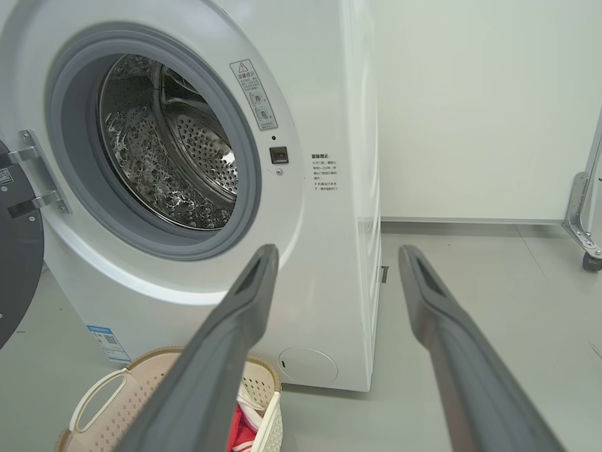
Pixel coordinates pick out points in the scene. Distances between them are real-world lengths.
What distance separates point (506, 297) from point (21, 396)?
1116 millimetres

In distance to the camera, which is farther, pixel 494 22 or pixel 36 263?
pixel 494 22

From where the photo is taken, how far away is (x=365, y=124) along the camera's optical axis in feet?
1.286

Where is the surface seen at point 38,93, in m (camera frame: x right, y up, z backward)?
(-0.348, 0.175, -0.419)

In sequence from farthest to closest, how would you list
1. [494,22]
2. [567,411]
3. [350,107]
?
[494,22]
[567,411]
[350,107]

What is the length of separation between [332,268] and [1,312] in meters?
0.457

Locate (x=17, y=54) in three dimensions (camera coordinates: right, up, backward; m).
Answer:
(-0.360, 0.217, -0.397)

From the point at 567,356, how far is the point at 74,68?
92.5cm

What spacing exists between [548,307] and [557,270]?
0.170 meters

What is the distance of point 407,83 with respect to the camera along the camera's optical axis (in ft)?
2.587

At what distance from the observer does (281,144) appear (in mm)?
363

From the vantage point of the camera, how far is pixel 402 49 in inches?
29.62

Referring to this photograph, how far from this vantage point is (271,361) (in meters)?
0.543

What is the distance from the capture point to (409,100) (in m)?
0.809

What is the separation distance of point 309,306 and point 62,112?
1.404 ft

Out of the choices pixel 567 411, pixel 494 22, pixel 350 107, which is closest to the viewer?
pixel 350 107

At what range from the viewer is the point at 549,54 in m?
0.662

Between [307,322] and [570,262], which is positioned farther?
[570,262]

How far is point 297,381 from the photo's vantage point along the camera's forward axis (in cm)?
55.7

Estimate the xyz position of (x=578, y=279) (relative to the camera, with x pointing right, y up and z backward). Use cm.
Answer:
(70.9, -13.6, -72.8)

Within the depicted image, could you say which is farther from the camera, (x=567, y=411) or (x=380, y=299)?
(x=380, y=299)

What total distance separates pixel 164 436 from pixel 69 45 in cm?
48.4

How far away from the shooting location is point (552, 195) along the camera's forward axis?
2.700 feet
